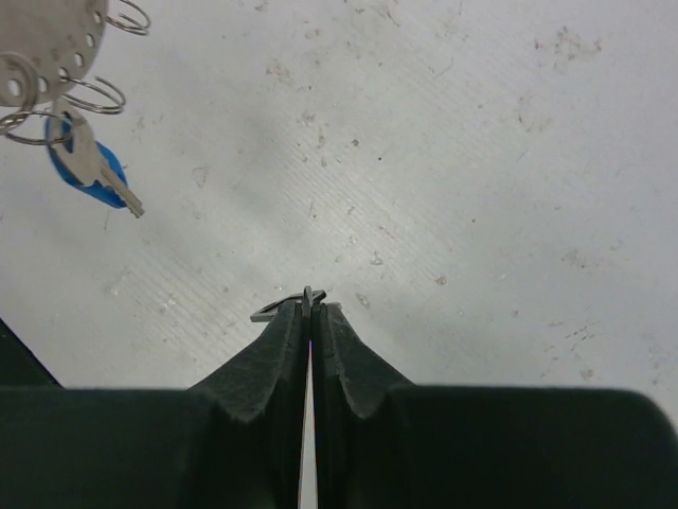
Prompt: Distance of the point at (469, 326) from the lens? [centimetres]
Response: That's 26 centimetres.

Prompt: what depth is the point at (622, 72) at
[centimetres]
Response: 27 centimetres.

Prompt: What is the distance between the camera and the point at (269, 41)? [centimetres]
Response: Close to 29 centimetres.

